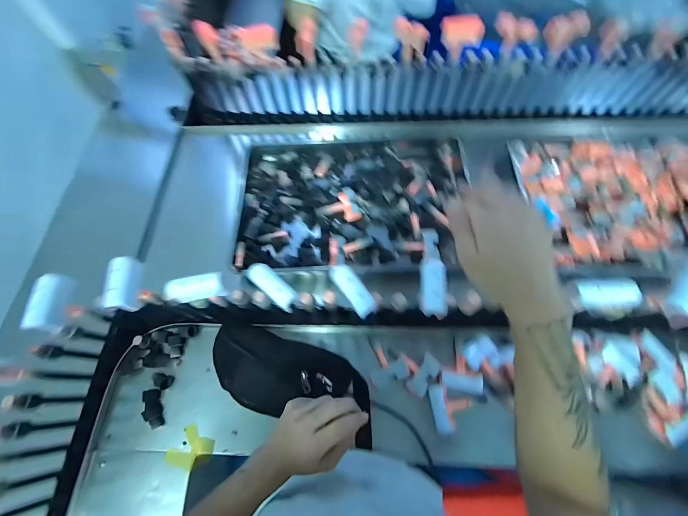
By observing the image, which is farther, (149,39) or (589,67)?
(149,39)

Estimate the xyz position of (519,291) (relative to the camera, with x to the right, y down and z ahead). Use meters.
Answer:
(0.167, 0.032, 0.286)

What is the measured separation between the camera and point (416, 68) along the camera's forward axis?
0.747 m

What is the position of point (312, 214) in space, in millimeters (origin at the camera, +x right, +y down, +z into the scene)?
(-79, -111, 761)

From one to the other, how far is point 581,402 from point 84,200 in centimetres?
119.1

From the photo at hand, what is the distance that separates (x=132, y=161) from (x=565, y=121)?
1333 millimetres

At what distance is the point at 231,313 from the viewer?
64.7 centimetres

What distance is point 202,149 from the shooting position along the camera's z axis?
3.026 feet

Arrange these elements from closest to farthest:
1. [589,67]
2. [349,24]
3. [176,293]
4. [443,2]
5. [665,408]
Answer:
[176,293] < [665,408] < [589,67] < [349,24] < [443,2]

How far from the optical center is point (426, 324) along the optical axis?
65.6 cm

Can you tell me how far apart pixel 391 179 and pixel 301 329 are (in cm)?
43.5

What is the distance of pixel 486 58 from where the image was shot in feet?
2.345

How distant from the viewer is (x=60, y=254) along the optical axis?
2.751 feet

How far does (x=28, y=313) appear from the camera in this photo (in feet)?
1.374

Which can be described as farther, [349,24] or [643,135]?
[349,24]

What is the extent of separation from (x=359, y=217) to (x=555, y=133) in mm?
634

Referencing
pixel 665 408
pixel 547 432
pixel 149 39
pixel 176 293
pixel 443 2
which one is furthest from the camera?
pixel 443 2

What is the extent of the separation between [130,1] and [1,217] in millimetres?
839

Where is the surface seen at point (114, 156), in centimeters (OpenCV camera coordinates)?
(-71.3, -31.4, 92.7)

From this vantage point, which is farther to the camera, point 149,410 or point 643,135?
point 643,135

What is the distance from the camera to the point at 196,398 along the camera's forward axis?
2.005 feet

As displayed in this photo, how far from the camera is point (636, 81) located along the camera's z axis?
0.762m

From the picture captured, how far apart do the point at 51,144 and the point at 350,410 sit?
1015 millimetres
